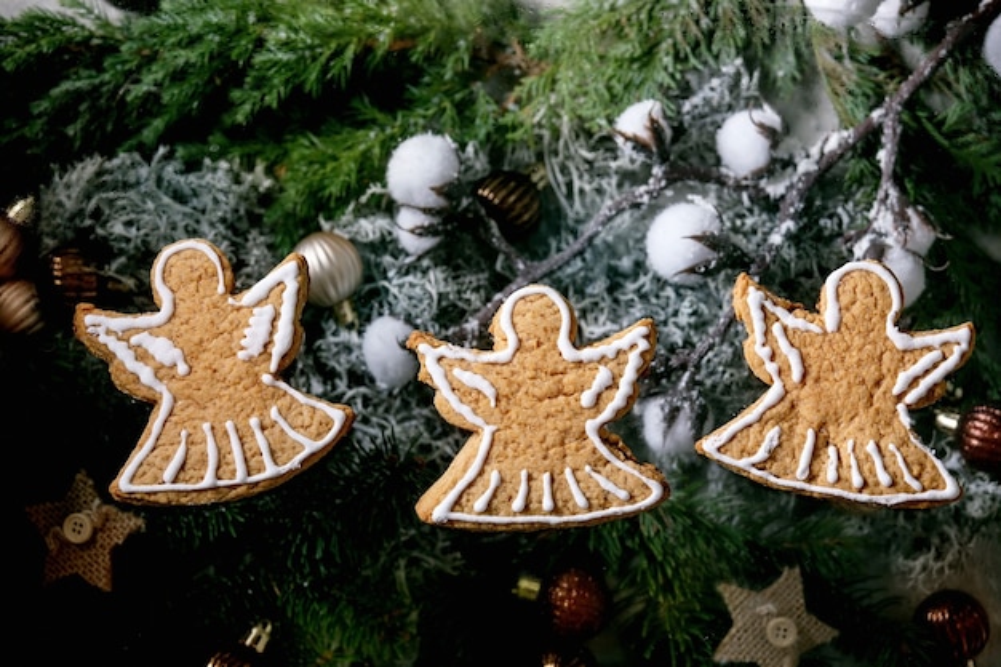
How long is the gingerbread angel cookie at (211, 381) in actual size?
A. 19 cm
B. 9 cm
C. 4 cm
Answer: B
i wonder if the white cotton ball at (678, 242) is wider than 6 cm
A. Yes
B. No
Answer: B
Need depth of the red bauble at (955, 624) from the camera.
A. 101 cm
B. 30 cm
C. 55 cm
Answer: C
